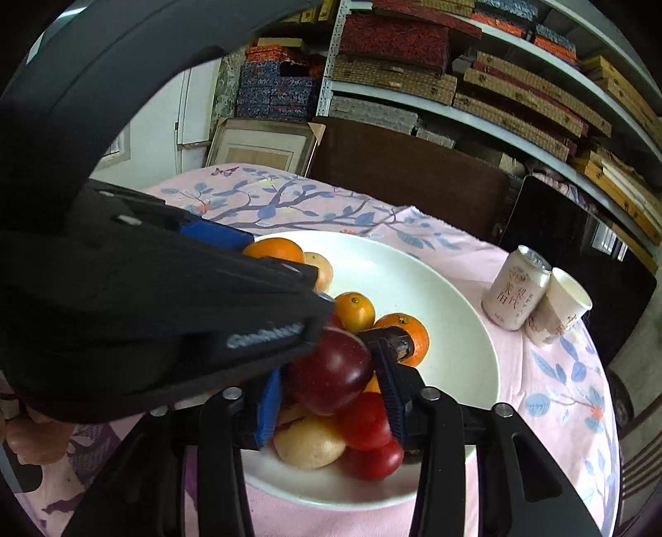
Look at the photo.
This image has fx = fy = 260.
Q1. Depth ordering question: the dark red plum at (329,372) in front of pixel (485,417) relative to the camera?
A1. no

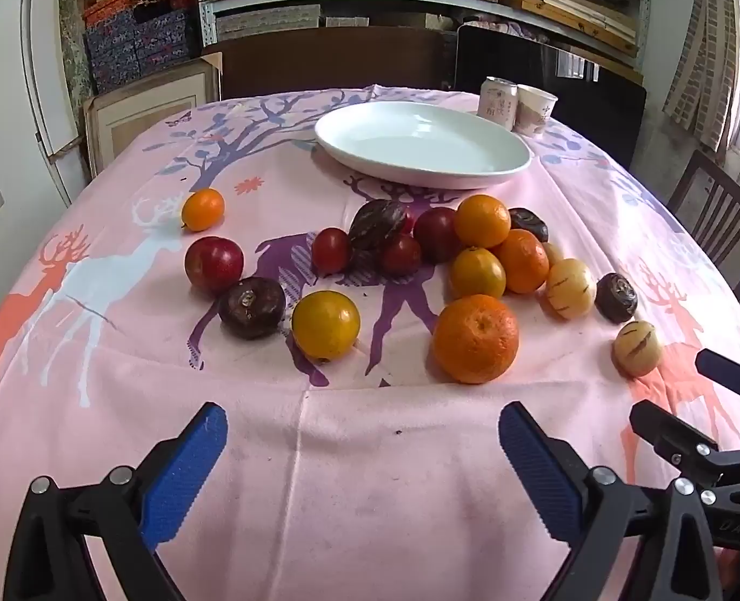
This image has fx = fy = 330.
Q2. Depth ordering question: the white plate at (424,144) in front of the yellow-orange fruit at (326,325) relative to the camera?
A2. no

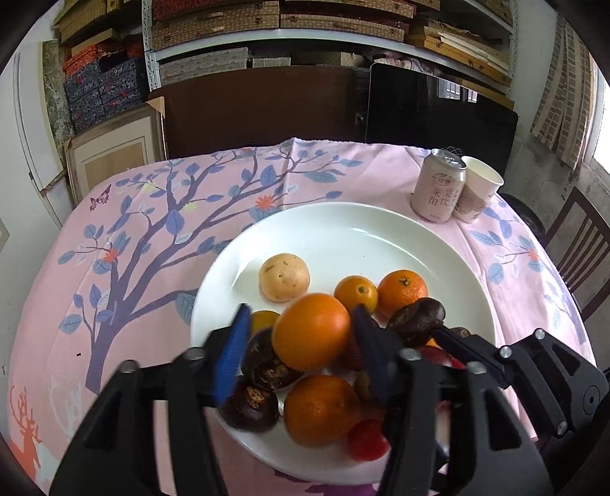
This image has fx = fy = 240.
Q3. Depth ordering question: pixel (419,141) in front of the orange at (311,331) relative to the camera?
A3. no

